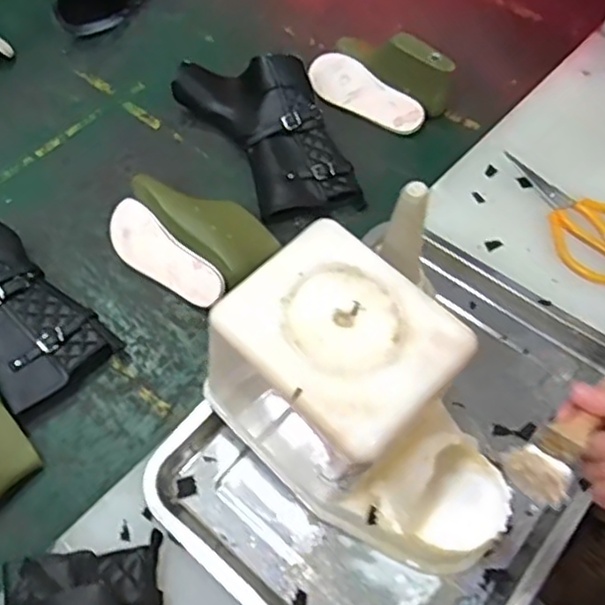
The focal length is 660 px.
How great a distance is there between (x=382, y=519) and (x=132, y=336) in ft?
1.07

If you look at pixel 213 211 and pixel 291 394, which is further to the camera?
pixel 213 211

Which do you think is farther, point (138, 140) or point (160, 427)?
point (138, 140)

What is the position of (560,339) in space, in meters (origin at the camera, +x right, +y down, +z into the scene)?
(0.241, 0.034, 0.653)

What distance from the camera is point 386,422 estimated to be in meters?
0.43

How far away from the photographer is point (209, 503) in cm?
55.8

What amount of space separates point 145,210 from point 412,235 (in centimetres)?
33.1

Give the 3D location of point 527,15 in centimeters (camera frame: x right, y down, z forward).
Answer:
(34.2, -44.1, 103.2)

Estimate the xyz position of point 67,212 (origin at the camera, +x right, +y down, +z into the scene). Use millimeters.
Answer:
(-285, -109, 765)

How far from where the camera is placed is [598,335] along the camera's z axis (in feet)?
2.11

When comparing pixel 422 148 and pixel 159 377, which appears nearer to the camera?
pixel 159 377

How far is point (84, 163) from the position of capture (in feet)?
2.66

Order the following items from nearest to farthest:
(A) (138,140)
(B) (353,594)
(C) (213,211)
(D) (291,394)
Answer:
(D) (291,394) < (B) (353,594) < (C) (213,211) < (A) (138,140)

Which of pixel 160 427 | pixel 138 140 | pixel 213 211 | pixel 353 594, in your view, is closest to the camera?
pixel 353 594

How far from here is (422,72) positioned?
845mm

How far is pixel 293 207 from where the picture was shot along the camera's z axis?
30.31 inches

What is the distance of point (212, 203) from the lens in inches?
28.77

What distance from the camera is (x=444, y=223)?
733 millimetres

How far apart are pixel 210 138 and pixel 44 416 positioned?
0.41m

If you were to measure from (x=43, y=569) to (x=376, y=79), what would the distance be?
2.275ft

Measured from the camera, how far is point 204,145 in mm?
838

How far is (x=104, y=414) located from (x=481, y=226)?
0.45 meters

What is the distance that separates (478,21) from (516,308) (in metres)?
0.63
